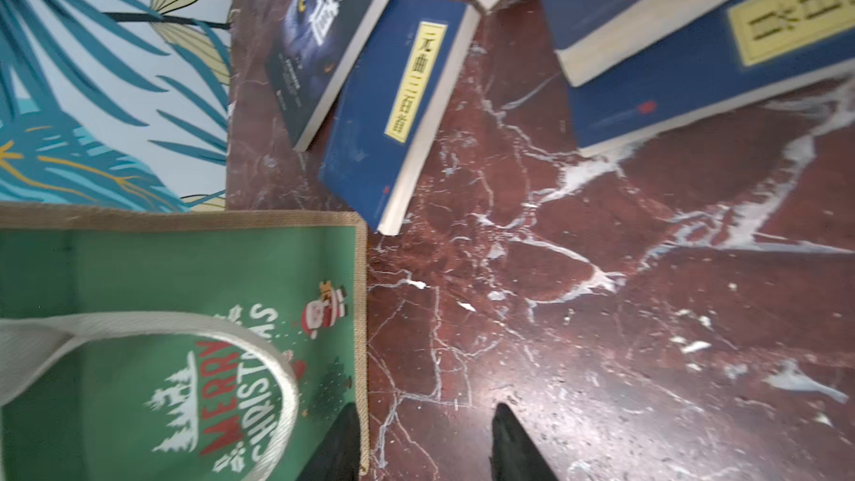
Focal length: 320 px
Which way — left or right — should the gripper slide to line up with the navy book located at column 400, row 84?
Answer: left
Which is it for the navy book to reach the sticker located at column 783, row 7: farther from the camera, or closer to it?
Answer: closer
Is the hand placed to the right of the sticker? (Y/N)
Answer: N
